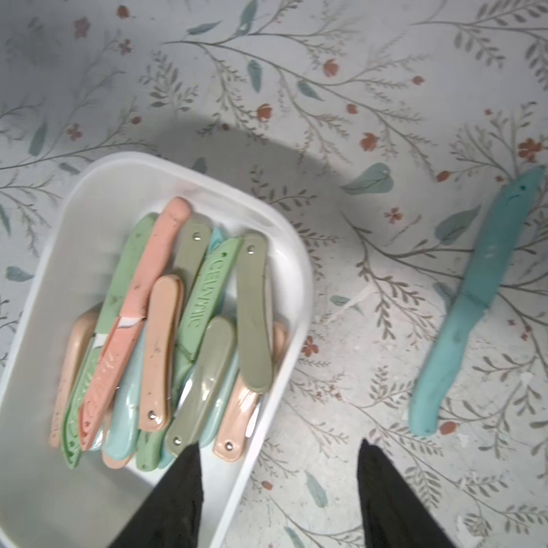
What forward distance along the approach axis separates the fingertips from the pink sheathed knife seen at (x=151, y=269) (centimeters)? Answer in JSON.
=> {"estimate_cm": 15}
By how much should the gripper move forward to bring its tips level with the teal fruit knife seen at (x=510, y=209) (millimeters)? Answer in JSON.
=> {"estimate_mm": 135}
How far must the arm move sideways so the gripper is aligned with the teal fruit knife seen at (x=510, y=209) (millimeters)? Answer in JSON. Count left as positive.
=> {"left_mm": -137}
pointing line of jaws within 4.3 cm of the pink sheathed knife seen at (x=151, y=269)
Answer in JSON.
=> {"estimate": false}
